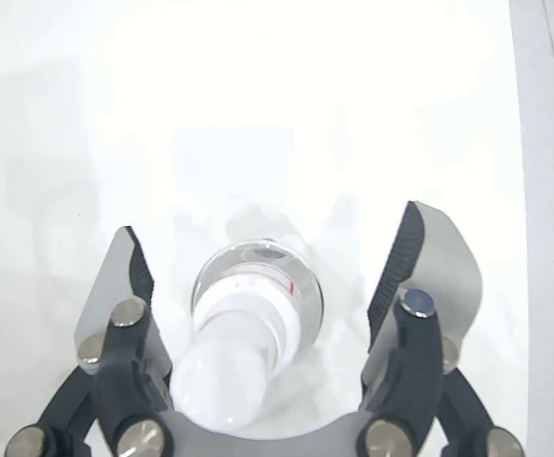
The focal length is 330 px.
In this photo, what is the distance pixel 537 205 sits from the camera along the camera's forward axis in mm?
771

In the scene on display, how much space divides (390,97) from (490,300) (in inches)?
4.92

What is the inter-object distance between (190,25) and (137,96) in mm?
50

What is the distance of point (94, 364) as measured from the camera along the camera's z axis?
0.268 ft

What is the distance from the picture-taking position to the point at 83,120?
0.190 metres

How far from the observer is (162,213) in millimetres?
192

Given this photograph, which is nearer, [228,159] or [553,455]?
[228,159]

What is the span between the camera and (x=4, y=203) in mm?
199

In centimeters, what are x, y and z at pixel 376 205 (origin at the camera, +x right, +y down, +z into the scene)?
(5.4, -1.1, 18.2)

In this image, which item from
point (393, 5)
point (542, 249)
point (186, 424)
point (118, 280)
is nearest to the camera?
point (186, 424)

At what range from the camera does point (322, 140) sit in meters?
0.180

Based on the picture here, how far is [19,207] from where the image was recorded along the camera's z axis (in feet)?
0.651

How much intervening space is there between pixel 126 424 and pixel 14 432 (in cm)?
22.0

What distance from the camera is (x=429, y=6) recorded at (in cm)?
16.9

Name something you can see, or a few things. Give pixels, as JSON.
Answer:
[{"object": "small clear white-capped bottle", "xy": [257, 304]}]

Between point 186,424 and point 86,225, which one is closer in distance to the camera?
point 186,424

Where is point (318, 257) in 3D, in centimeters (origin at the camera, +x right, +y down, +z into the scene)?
(2.3, 1.8, 18.7)

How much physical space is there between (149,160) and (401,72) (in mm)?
149
